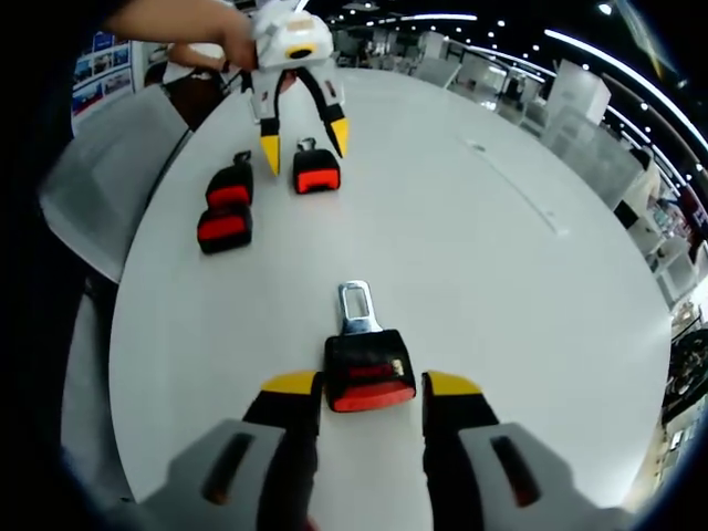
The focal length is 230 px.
**Question:** How far from the camera would you say the spot at (x=210, y=337) is (centimeters)? Number only.
**Answer:** 14

**Question:** what depth is the spot at (x=500, y=102) at
Give it in centimeters. Number only.
**Answer:** 350

**Question:** Find which of the spot at (x=541, y=337) and the spot at (x=340, y=118) lies farther from the camera.
**Answer:** spot at (x=340, y=118)

